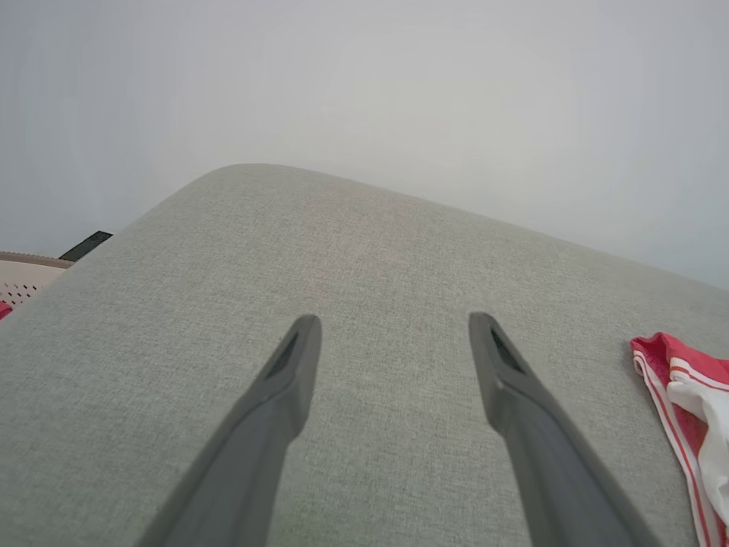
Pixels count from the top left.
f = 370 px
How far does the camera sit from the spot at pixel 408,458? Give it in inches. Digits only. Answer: 8.0
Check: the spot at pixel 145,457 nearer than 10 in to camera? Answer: yes
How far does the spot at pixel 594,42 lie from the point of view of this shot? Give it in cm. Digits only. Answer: 43.5
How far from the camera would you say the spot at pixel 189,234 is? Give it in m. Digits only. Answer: 0.325
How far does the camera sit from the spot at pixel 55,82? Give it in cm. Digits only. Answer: 64.8
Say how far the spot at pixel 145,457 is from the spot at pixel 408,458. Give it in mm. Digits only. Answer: 133
